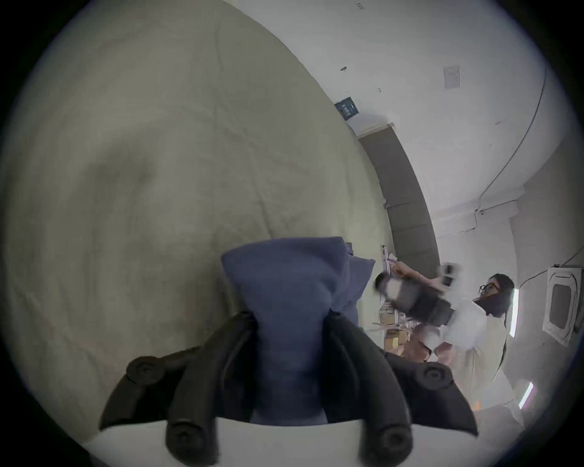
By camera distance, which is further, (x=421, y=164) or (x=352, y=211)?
(x=421, y=164)

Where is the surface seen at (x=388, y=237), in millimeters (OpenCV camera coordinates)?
(520, 17, 844)

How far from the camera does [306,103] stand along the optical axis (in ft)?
1.076

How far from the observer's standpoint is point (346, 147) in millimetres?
545

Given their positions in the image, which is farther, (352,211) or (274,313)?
(352,211)

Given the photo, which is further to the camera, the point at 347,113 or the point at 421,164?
the point at 421,164

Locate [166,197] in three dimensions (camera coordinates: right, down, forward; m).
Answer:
(-0.073, -0.022, 0.082)

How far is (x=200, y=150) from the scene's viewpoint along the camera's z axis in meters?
0.104

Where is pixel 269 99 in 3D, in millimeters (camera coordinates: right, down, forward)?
(-32, -190, 194)

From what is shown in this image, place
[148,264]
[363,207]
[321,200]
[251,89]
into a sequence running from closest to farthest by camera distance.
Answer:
[148,264]
[251,89]
[321,200]
[363,207]

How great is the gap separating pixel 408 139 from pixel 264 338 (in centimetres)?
184.3

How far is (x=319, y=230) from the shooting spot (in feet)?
0.746

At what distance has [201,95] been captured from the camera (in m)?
0.104

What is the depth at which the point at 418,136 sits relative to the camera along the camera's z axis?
3.791 ft

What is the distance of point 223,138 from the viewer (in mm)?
121

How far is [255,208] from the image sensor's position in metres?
0.141

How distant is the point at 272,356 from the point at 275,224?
11.0 centimetres

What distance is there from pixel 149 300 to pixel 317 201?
223 mm

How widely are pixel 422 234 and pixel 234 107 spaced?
1.101 metres

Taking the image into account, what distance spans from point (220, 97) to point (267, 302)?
0.179 metres

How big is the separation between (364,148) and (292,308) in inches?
53.34

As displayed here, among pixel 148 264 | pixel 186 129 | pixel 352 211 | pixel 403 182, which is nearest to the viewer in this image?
pixel 148 264

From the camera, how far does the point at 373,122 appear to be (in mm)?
1073
